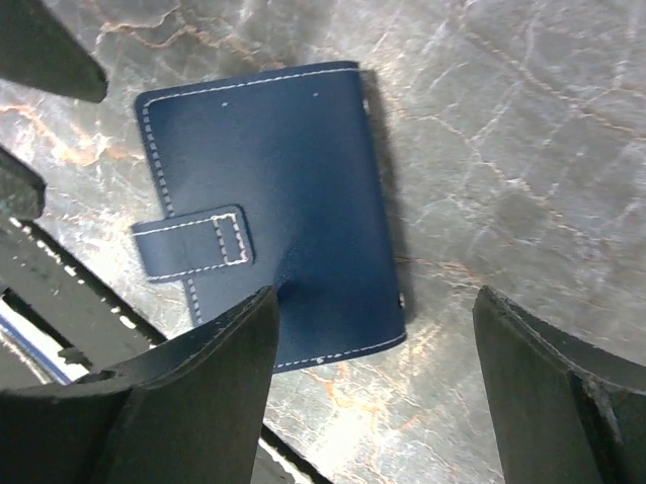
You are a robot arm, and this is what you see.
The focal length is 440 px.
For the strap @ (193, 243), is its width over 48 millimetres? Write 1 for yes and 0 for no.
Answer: 0
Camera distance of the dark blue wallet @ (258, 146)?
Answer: ~147 millimetres
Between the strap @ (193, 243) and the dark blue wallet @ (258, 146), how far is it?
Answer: ~40 millimetres
